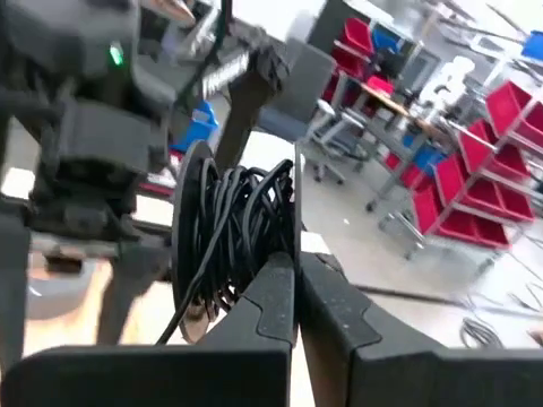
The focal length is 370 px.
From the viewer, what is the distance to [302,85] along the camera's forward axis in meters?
3.069

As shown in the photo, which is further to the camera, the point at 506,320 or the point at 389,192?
the point at 389,192

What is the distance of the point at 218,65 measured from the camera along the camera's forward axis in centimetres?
38.5

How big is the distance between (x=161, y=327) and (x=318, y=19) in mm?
4748

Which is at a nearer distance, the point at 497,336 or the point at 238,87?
the point at 238,87

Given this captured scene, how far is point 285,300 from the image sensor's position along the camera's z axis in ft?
0.243

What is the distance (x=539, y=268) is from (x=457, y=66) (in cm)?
263.3

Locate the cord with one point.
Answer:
(231,231)

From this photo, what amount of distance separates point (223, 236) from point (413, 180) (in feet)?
12.036

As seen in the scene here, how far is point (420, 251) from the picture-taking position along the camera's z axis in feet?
11.417

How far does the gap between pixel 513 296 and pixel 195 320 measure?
13.983 ft

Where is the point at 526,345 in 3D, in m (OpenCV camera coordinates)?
(1.978, 1.102, 2.868)

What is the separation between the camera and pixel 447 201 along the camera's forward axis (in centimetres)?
307.0

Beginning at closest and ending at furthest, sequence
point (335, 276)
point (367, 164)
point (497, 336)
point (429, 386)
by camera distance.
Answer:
point (429, 386) < point (335, 276) < point (497, 336) < point (367, 164)

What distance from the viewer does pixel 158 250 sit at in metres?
0.224

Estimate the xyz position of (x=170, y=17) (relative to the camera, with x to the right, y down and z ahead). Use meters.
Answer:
(-0.588, -1.079, 2.099)

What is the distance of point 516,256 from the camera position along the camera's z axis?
4287 mm

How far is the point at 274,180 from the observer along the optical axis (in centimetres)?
12.7
